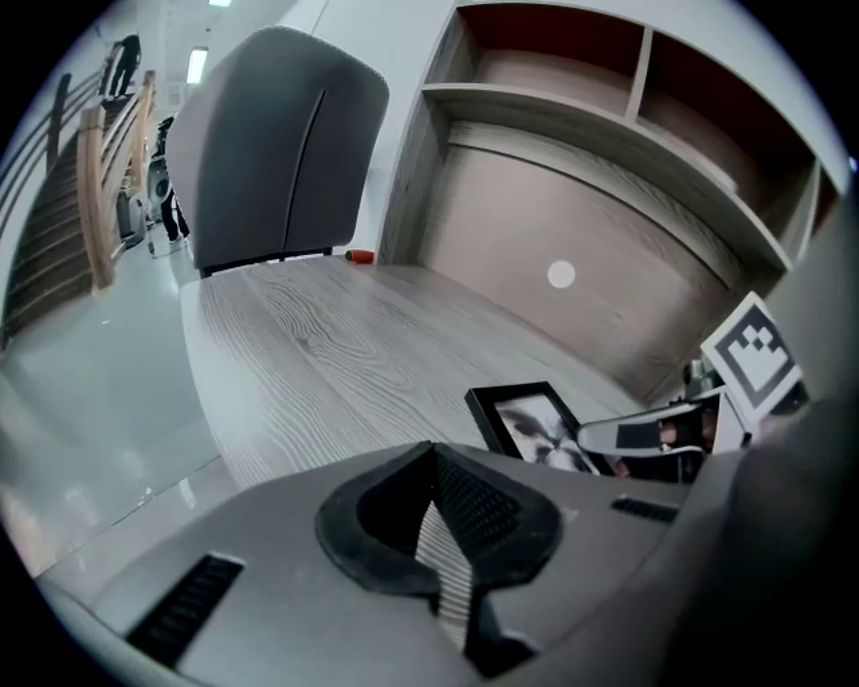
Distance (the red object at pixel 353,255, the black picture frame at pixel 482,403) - 334 mm
